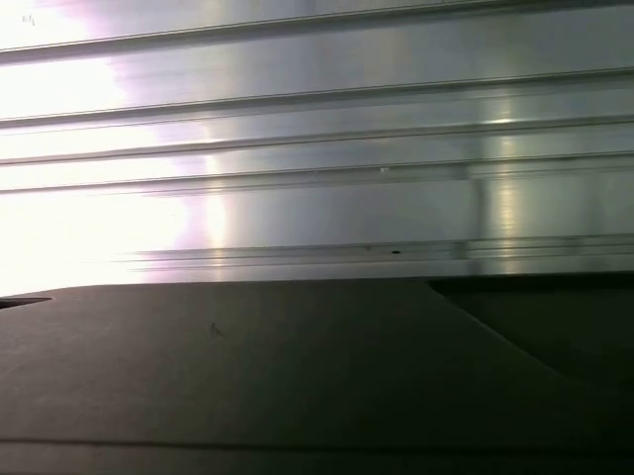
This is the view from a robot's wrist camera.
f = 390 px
At what distance from the camera does the point at <179, 127> appear?
A: 0.047 m
B: 0.025 m
C: 0.089 m
D: 0.168 m
D

Report the depth value at the point at <89, 15>.
A: 0.312 m
B: 0.163 m
C: 0.085 m
B

Distance between the point at <434, 27> and the point at <451, 37> please
0.008 m

Check whether the distance from the camera to the point at <229, 129> exceeds 0.24 m.
A: Yes
B: No
B

Give me the range from the camera to the point at <180, 122>.
A: 0.280 m
B: 0.167 m
B

Give me the depth of the point at <434, 27>.
A: 0.159 m
B: 0.094 m
C: 0.270 m
D: 0.458 m
A

From where this photo was taken, how far away is the point at <451, 37>?
A: 0.507 m
B: 0.159 m
C: 0.906 m
D: 0.284 m
B

please estimate depth for the point at <371, 29>
A: 0.345 m
B: 0.159 m
B

